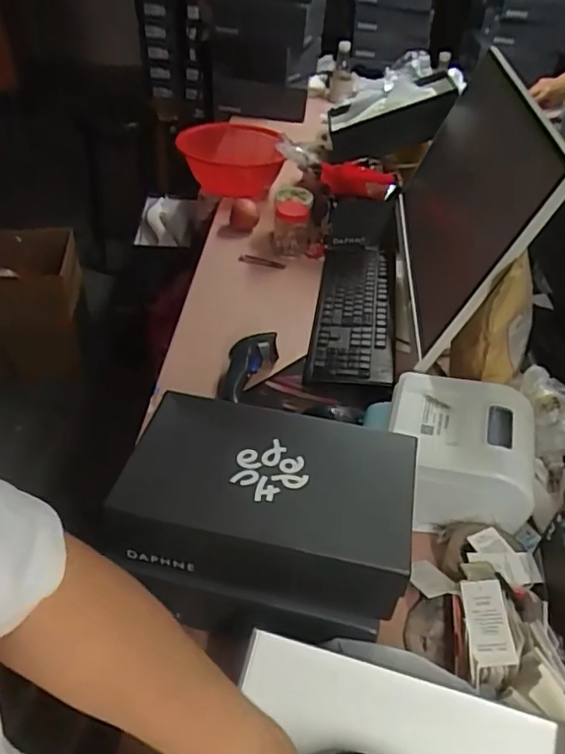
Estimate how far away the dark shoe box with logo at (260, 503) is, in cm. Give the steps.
Edges: (105, 501), (411, 552)
Actual size ≈ 34.2 cm
Size in pixels = √((411 - 105)² + (552 - 501)²) = 310 px
Focal length ≈ 590 px
Depth = focal length · actual size / size in pixels = 590 · 34.2 / 310 = 65.1 cm
